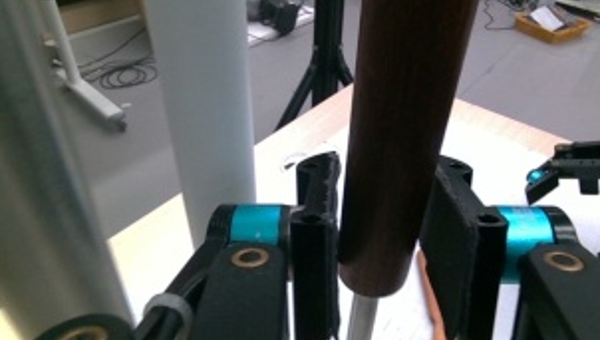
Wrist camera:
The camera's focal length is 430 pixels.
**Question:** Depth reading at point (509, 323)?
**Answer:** Roughly 0.42 meters

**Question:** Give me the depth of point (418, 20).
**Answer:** Roughly 0.07 meters

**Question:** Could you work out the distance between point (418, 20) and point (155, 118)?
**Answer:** Roughly 1.89 meters

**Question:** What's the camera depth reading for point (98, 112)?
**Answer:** Roughly 1.77 meters

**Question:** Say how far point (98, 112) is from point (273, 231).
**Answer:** Roughly 1.88 meters

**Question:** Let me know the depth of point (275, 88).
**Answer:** Roughly 2.05 meters

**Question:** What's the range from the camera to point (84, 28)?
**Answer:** Roughly 2.48 meters

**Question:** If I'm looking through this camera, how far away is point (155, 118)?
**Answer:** Roughly 1.85 meters

